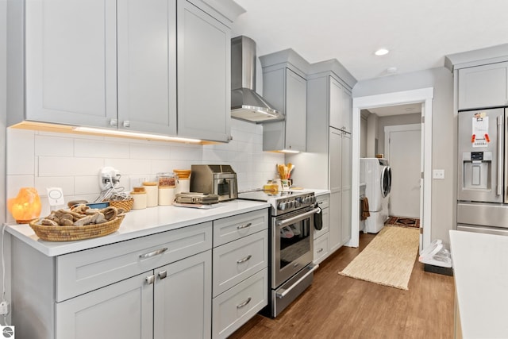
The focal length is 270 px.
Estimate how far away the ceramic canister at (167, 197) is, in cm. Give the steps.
Opposite edges: (166, 186), (166, 205)
Physical span ≈ 14.4 cm
Span in pixels = 205 - 186 = 19 px
Depth = focal length * physical span / span in pixels = 270 * 14.4 / 19 = 204.6 cm
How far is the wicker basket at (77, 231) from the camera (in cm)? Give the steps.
Opposite edges: (29, 225), (124, 218)
Physical span ≈ 37.4 cm
Span in pixels = sqrt((124 - 29)^2 + (225 - 218)^2) = 95 px
Depth = focal length * physical span / span in pixels = 270 * 37.4 / 95 = 106.3 cm
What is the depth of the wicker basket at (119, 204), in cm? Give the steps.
Opposite edges: (108, 205), (133, 203)
Physical span ≈ 15.3 cm
Span in pixels = sqrt((133 - 108)^2 + (205 - 203)^2) = 25 px
Depth = focal length * physical span / span in pixels = 270 * 15.3 / 25 = 165.2 cm
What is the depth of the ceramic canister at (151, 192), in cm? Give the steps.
Opposite edges: (150, 181), (152, 207)
Physical span ≈ 18.7 cm
Span in pixels = sqrt((152 - 150)^2 + (207 - 181)^2) = 26 px
Depth = focal length * physical span / span in pixels = 270 * 18.7 / 26 = 194.2 cm
